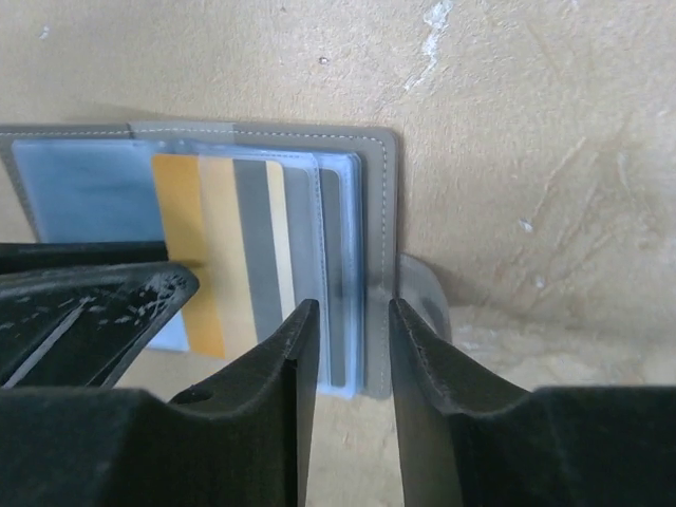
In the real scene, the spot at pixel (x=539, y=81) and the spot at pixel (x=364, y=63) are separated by 0.049 metres, point to point.
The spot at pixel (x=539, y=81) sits 0.120 metres from the camera.
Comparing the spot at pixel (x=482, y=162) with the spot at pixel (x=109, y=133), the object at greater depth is the spot at pixel (x=109, y=133).
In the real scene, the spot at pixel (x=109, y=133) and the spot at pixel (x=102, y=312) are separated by 0.077 metres, point to point.
